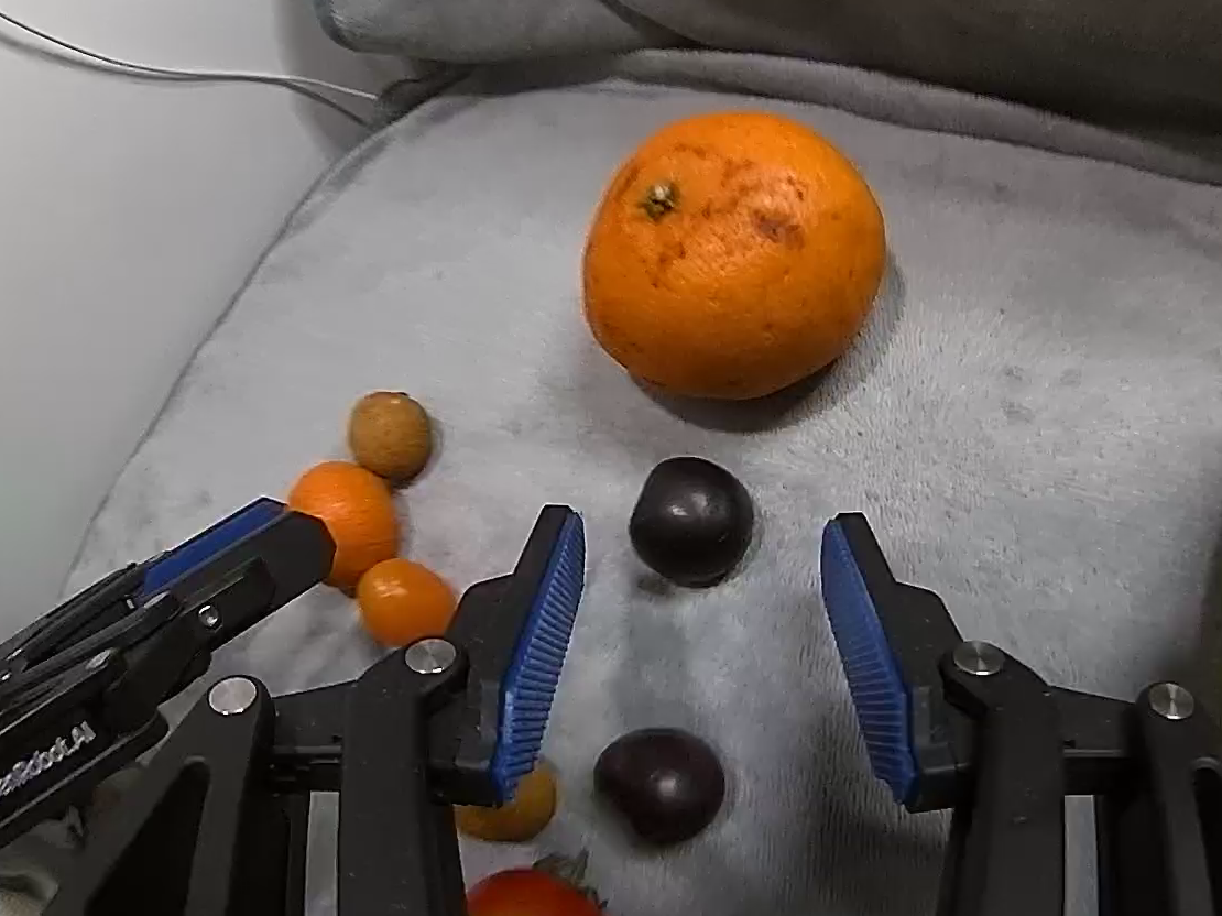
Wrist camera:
If someone assumed the dark plum was exactly as large as the large orange at (735, 251), would they overestimate or underestimate the size of the dark plum?
Overestimate
Would a photo of the dark plum taken from the same distance as one of the large orange at (735, 251) show it smaller?
Yes
